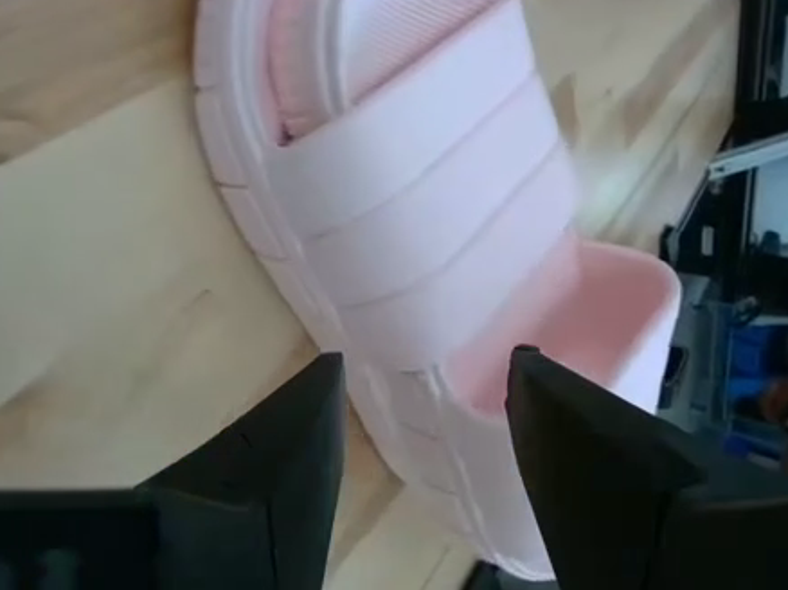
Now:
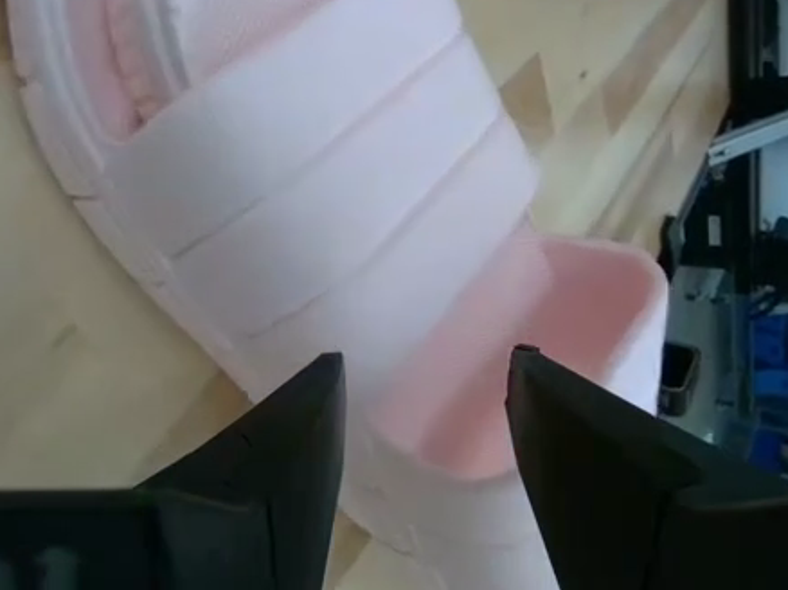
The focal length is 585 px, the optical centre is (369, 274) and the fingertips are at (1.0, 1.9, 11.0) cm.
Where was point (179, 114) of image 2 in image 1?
[332, 132]
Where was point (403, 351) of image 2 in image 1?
[470, 330]
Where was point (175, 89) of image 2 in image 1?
[330, 110]
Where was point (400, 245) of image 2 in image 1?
[476, 245]
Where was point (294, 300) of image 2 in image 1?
[397, 283]
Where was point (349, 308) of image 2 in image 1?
[437, 292]
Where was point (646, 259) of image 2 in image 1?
[664, 267]
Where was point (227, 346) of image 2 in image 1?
[331, 315]
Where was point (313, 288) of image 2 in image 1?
[413, 275]
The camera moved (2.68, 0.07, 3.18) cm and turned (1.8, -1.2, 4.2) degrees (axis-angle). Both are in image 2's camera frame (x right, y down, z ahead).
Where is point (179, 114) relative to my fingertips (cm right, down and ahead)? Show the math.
In image 1: (332, 132)
Lens distortion: small
Corrected for the turn = (332, 132) rotated by (-1.8, 1.2, -4.2) degrees = (335, 154)
Parallax in x = 335 - 179 = 156 px
Pixels from centre = 335 - 369 = -34 px
Depth = (focal length * move right - pixels from centre * move ahead) / parallax = (585 * 2.68 - (-34) * 3.18) / 156 = (1567.8 - (-108.12)) / 156 = 1675.92 / 156 = 10.7 cm
Right of the camera = (x - centre x) * depth / focal length = (179 - 369) * 10.7 / 585 = -3.5 cm
Down from the camera = (y - centre y) * depth / focal length = (114 - 274) * 10.7 / 585 = -2.9 cm
From the fingertips = (right, down, depth) - fingertips = (-3.5, -2.9, 10.7) - (1.0, 1.9, 11.0) = (-4.5, -4.8, -0.3) cm
Between the fingers? no
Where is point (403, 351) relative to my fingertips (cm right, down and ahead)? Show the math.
In image 1: (470, 330)
Lens distortion: small
Corrected for the turn = (470, 330) rotated by (-1.8, 1.2, -4.2) degrees = (488, 341)
Parallax in x = 488 - 403 = 85 px
Pixels from centre = 488 - 369 = 119 px
Depth = (focal length * move right - pixels from centre * move ahead) / parallax = (585 * 2.68 - 119 * 3.18) / 85 = (1567.8 - 378.42) / 85 = 1189.38 / 85 = 14.0 cm
Right of the camera = (x - centre x) * depth / focal length = (403 - 369) * 14.0 / 585 = 0.8 cm
Down from the camera = (y - centre y) * depth / focal length = (351 - 274) * 14.0 / 585 = 1.8 cm
From the fingertips = (right, down, depth) - fingertips = (0.8, 1.8, 14.0) - (1.0, 1.9, 11.0) = (-0.2, -0.1, 3.0) cm
Between the fingers? no
